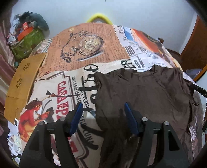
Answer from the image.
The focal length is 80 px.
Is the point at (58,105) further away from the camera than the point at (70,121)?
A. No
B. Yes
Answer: B
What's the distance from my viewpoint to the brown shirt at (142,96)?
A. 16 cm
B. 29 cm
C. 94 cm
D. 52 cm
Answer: A
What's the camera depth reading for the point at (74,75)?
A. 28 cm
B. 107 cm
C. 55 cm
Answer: A
